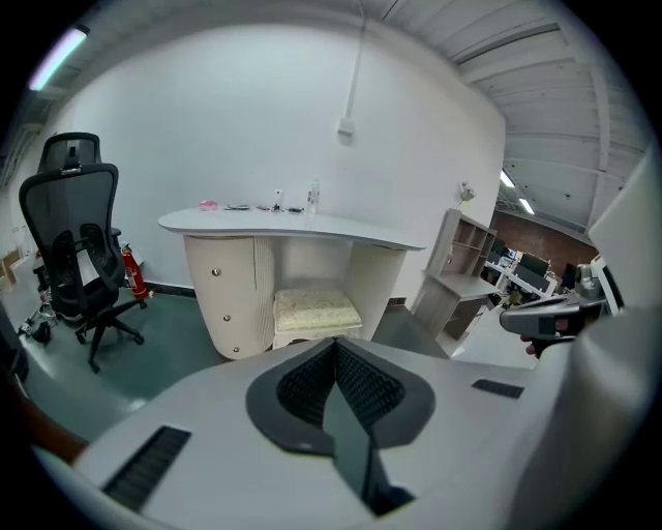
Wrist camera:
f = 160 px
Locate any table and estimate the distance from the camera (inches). (362, 239), 22.6 in
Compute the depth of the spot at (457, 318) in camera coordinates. 54.0 in
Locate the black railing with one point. No black railing in this image
